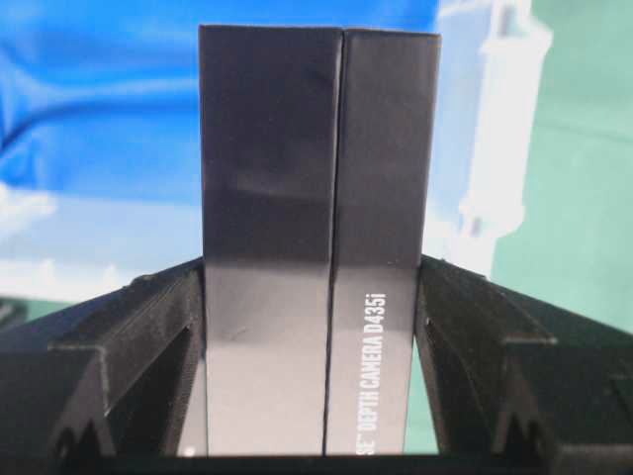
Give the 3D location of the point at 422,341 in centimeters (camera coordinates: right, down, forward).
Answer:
(2.4, 2.1, 14.1)

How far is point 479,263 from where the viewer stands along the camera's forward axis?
284 mm

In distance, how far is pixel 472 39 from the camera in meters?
0.307

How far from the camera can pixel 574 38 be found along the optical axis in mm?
415

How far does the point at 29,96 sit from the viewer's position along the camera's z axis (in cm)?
40.9

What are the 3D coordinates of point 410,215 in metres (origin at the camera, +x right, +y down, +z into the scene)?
(0.021, -0.007, 0.139)

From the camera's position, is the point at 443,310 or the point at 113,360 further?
the point at 443,310

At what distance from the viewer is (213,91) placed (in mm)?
124

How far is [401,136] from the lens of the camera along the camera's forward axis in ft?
0.434

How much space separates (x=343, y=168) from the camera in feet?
0.434

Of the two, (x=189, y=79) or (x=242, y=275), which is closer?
(x=242, y=275)

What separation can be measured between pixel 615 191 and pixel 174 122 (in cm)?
29.7

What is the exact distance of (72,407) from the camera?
0.082m

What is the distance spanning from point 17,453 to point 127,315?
1.32 inches

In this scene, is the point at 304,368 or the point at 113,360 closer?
the point at 113,360

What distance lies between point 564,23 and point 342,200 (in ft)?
1.134

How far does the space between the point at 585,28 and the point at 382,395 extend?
0.352 metres

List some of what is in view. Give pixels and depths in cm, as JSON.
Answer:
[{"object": "box", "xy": [316, 228], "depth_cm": 13.5}]
